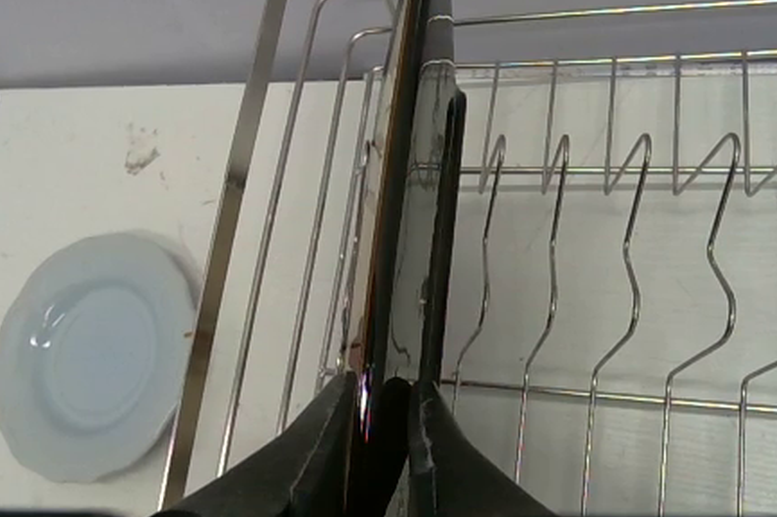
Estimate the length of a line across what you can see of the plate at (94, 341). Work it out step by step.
Real span ≈ 14.9 cm
Opposite edges: (64, 480), (115, 234)
Span in the image = √((115 − 64)² + (480 − 234)²) = 251 px
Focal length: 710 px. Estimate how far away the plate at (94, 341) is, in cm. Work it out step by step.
Depth = focal length × real span / span in the image = 710 × 14.9 / 251 = 42.1 cm
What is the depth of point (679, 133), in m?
0.35
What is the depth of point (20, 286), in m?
0.47
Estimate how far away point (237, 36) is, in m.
0.42
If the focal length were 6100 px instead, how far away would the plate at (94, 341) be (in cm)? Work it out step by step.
Depth = focal length × real span / span in the image = 6100 × 14.9 / 251 = 362.1 cm
